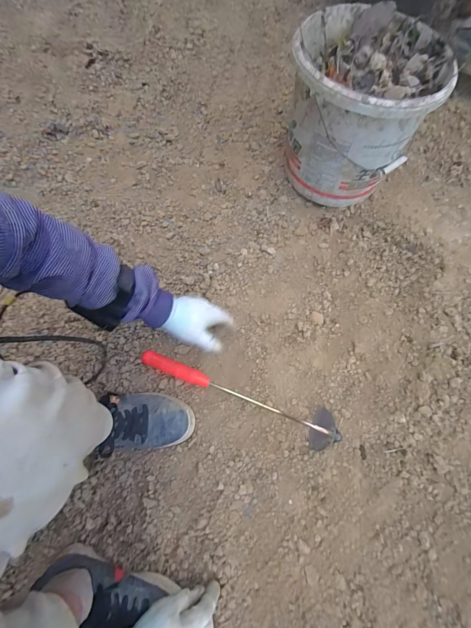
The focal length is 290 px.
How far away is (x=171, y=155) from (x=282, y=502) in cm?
77.4

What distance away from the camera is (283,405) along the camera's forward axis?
0.520 meters

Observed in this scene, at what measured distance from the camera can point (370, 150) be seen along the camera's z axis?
0.498 m

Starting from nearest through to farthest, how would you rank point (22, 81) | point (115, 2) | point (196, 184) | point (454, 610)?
point (454, 610)
point (196, 184)
point (22, 81)
point (115, 2)

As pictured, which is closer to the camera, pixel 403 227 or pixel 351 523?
pixel 351 523

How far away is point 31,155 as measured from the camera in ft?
2.500

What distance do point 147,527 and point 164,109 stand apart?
934 mm

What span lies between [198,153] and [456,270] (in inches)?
25.27

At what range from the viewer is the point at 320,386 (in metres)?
0.526

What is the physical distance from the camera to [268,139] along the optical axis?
0.729 m

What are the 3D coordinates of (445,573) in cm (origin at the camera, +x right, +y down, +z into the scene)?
(31.6, 39.0, 42.6)

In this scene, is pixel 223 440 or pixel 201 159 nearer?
pixel 223 440

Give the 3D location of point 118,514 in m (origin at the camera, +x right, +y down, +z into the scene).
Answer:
(-0.189, 0.327, 0.499)

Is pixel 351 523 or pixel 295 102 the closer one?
pixel 351 523

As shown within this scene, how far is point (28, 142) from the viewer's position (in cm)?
76.6

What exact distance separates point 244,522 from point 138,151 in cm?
83.2

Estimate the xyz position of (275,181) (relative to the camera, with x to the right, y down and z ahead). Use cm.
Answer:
(9.7, -31.7, 68.9)

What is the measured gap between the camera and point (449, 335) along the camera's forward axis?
52.2 cm

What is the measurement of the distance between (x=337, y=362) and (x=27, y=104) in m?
1.024

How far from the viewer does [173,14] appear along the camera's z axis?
0.890 metres

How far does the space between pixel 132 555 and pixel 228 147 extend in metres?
0.843

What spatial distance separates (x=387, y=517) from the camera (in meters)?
0.461

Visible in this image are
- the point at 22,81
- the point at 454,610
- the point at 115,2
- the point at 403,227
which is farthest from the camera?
the point at 115,2
